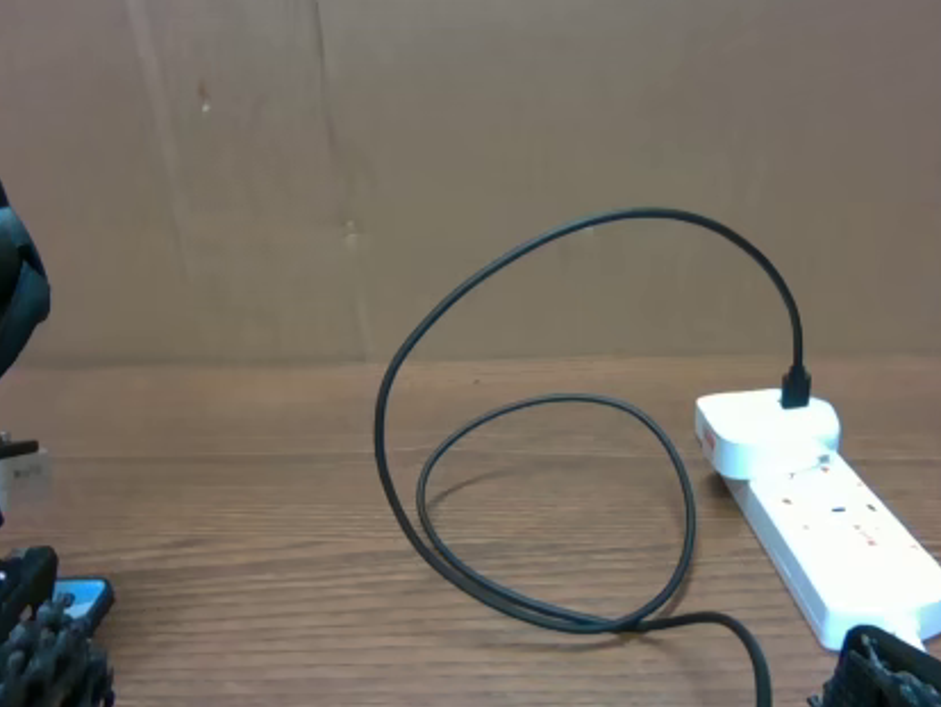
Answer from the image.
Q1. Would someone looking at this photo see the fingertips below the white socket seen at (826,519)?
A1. yep

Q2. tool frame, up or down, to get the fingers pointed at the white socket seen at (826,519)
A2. down

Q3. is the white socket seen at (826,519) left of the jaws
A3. nope

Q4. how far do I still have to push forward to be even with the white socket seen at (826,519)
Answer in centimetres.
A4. 23.7 cm

